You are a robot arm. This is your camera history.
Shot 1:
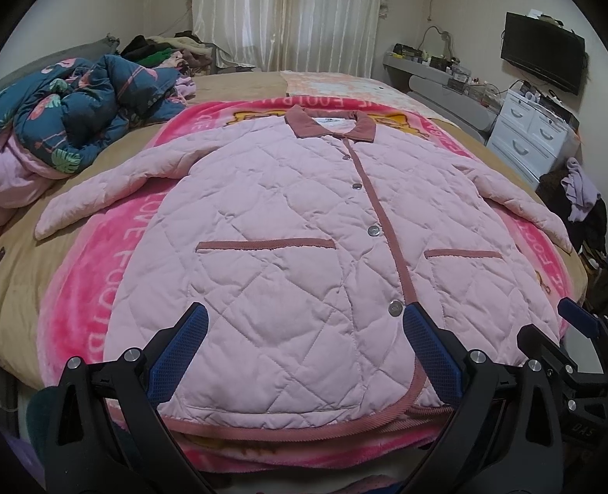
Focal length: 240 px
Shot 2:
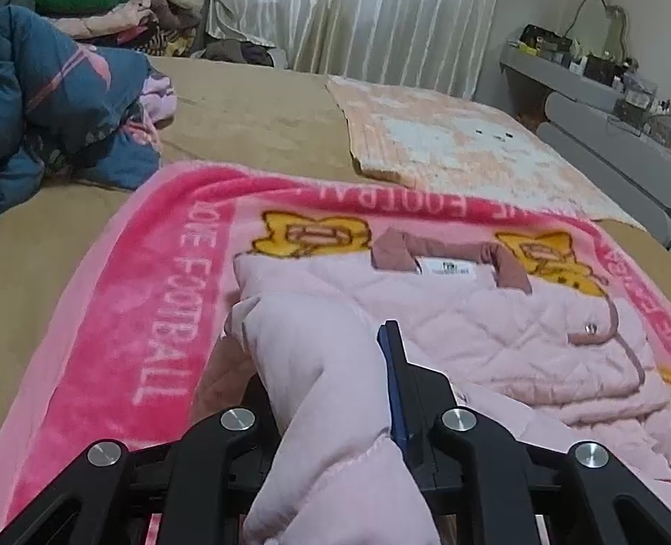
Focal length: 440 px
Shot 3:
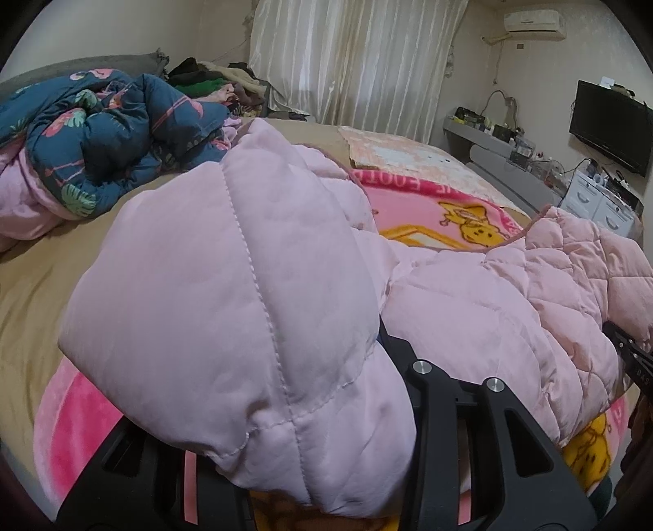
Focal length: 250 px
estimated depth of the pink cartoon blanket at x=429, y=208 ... 601mm
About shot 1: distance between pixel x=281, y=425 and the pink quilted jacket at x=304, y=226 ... 200mm
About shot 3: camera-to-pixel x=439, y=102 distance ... 2263mm
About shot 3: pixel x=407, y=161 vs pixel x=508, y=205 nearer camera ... pixel x=508, y=205
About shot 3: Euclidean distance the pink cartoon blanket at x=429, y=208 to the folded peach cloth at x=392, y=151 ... 656mm
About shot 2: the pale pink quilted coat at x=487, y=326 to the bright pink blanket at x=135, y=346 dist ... 372mm
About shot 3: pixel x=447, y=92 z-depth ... 2170mm
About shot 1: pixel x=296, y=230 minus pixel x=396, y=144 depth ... -217mm
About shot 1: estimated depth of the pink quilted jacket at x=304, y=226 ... 263mm
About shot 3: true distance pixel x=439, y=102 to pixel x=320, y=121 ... 1408mm
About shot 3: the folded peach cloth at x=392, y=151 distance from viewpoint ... 1119mm
